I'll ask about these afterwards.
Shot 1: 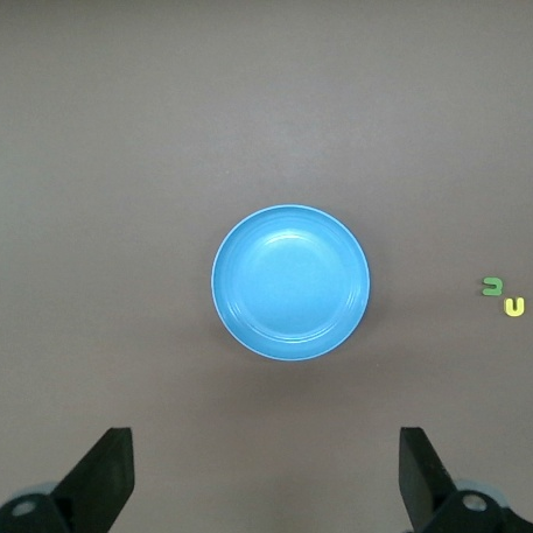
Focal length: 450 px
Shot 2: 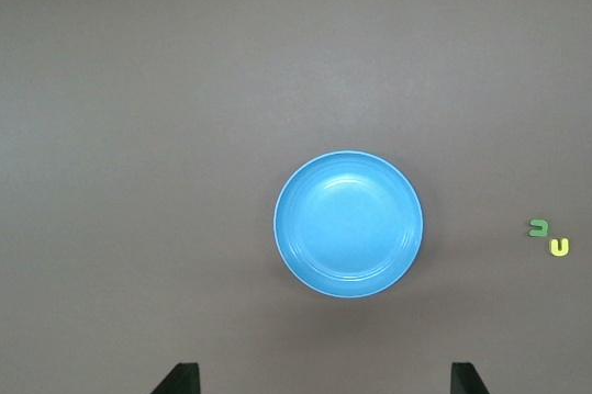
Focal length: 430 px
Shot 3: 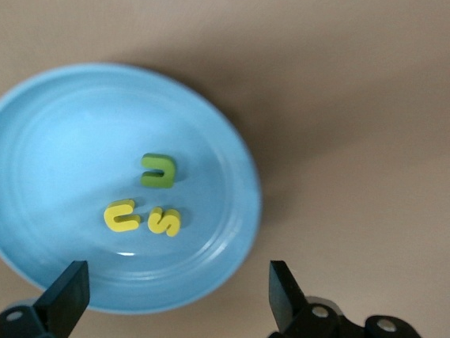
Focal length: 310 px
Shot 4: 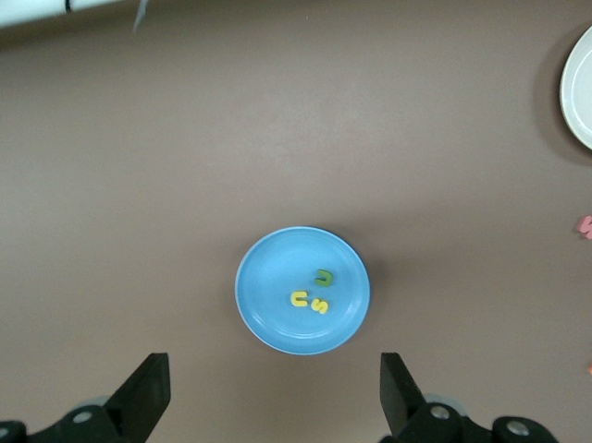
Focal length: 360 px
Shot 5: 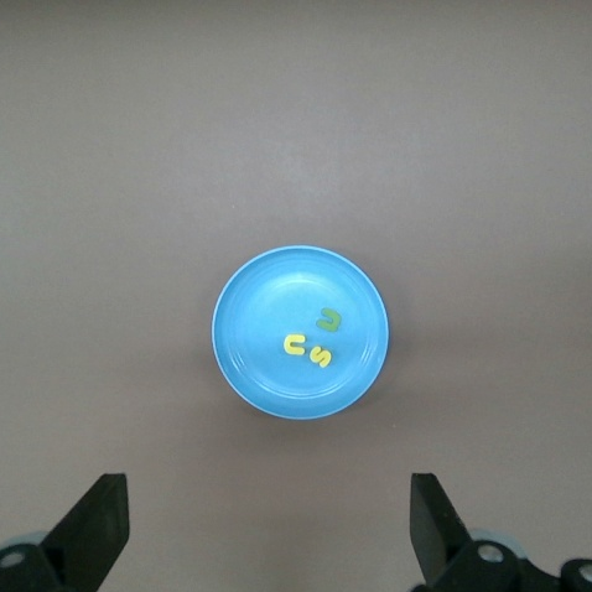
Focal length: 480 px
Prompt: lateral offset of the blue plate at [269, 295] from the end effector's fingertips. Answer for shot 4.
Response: 35 mm to the left, more or less.

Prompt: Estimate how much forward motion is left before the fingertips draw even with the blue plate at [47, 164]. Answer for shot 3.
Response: 58 mm or so.

